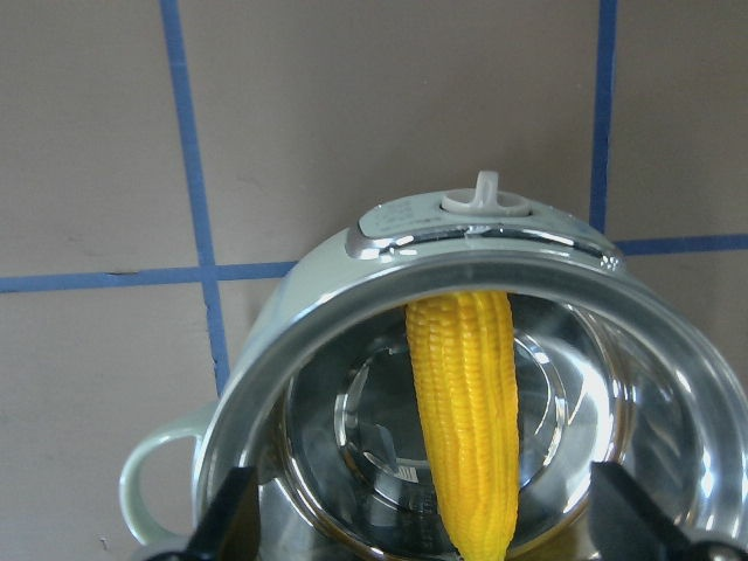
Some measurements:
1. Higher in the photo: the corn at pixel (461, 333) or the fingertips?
The corn at pixel (461, 333).
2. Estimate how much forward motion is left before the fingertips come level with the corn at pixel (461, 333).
Roughly 3.0 inches.
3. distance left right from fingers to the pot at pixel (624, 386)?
Right: 4.2 inches.
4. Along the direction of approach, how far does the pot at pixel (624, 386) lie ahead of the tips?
Roughly 4.0 inches.
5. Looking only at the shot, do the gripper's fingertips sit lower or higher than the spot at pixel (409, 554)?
Higher.
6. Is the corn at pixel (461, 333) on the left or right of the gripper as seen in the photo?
Right.
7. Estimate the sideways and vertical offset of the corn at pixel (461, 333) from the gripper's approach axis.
Right: 0.9 inches / up: 1.1 inches.
